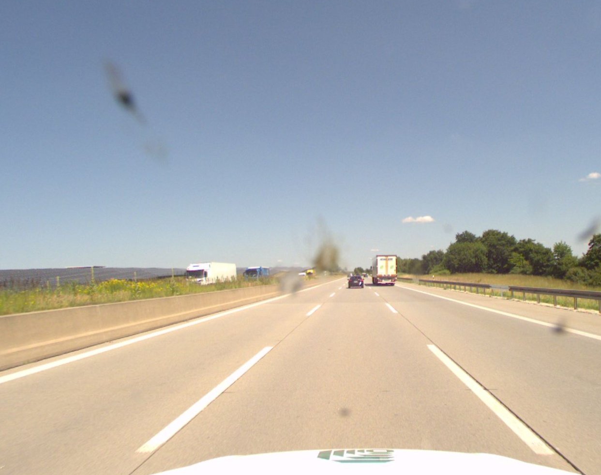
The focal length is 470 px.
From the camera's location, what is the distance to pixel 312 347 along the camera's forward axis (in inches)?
391

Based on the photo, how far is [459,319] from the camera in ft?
49.2

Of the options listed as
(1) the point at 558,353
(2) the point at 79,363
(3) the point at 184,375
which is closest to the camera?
(3) the point at 184,375

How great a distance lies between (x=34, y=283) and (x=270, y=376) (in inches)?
263

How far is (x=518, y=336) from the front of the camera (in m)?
10.7

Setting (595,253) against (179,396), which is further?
(595,253)

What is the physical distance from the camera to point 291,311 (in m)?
20.9

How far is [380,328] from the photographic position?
523 inches

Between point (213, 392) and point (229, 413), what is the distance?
1.01 metres

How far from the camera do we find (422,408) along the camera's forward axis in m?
5.12

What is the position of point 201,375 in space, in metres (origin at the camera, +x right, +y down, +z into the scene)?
(-1.53, 2.16, 7.48)

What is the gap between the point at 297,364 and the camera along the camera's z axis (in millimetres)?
8099

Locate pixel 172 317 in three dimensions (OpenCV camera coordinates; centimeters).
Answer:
(-415, 265, 1592)

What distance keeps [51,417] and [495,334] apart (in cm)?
934

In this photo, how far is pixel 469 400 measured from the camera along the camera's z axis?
534 centimetres

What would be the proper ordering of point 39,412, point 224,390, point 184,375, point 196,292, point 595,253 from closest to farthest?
point 39,412 < point 224,390 < point 184,375 < point 196,292 < point 595,253

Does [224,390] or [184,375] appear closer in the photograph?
[224,390]

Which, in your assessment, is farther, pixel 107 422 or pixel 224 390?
pixel 224 390

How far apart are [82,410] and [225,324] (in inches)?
390

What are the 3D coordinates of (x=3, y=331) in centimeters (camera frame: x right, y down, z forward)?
(-517, 167, 877)

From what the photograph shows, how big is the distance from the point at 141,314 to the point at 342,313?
26.1ft

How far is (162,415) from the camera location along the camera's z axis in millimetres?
5298

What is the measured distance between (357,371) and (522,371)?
101 inches
